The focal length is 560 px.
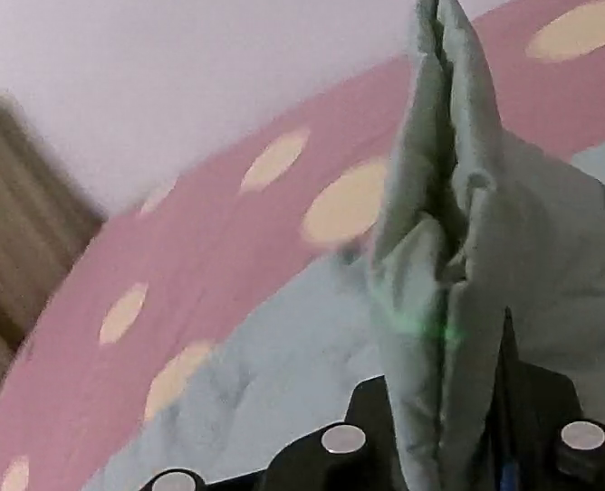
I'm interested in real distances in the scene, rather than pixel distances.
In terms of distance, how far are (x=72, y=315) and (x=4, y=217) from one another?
280 millimetres

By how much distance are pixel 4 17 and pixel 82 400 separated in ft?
2.276

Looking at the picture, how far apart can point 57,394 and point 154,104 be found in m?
0.489

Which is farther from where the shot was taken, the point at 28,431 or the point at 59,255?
the point at 59,255

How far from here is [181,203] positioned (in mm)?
955

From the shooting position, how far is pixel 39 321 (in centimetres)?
107.0

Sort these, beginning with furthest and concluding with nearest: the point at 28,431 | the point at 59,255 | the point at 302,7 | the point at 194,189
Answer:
the point at 59,255
the point at 194,189
the point at 28,431
the point at 302,7

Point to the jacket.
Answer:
(446,220)

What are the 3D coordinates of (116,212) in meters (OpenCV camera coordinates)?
(-0.415, -0.063, 1.172)

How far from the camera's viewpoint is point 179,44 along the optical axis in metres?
0.781

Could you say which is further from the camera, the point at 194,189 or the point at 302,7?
the point at 194,189

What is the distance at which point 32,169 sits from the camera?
1.132 m

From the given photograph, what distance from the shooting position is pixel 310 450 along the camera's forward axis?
83 millimetres

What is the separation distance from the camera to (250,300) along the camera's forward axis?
22.51 inches

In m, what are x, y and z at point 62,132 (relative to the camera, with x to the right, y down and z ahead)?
(-0.506, -0.211, 1.051)

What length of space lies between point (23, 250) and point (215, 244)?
59.9 cm

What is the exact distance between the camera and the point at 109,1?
30.35 inches

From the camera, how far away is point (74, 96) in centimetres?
95.7
